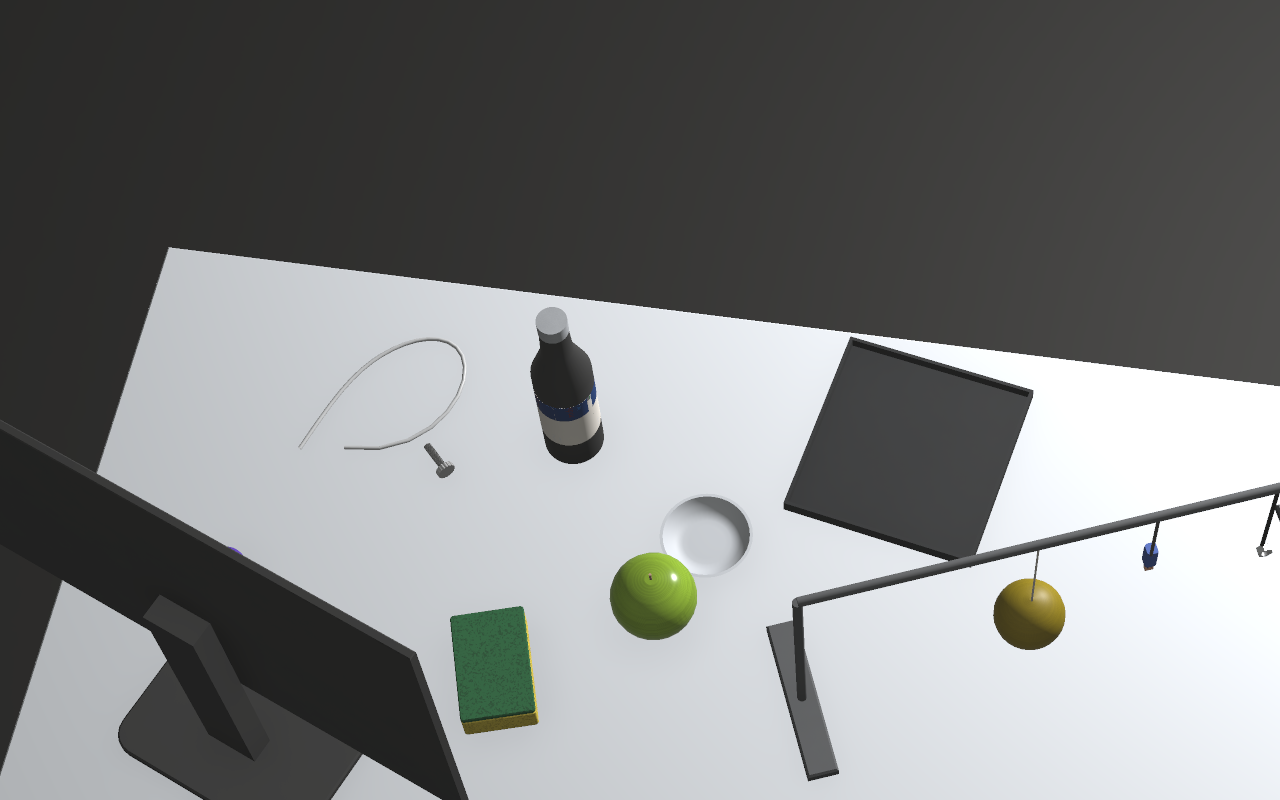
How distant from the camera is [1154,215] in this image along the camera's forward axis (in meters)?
3.849

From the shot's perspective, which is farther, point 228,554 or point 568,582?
point 568,582

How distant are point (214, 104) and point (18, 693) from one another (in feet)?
3.211

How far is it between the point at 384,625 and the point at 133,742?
264mm

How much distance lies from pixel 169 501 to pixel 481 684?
39.9cm

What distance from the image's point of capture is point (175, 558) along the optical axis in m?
2.217

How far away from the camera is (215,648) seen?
2.354m

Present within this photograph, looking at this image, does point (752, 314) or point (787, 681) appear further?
point (752, 314)

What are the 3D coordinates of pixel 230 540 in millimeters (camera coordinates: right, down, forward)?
(-409, 140, 2675)

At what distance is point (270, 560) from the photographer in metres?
2.661

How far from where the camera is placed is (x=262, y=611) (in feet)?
7.214

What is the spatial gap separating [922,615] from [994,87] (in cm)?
157.0

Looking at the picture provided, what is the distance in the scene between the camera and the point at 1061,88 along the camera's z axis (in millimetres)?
3968

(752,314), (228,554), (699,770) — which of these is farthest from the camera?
(752,314)

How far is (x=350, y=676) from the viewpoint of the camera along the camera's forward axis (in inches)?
86.97

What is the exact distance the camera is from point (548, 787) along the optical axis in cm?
252.3

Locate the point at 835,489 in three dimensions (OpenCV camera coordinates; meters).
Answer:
(0.194, 0.089, 2.651)
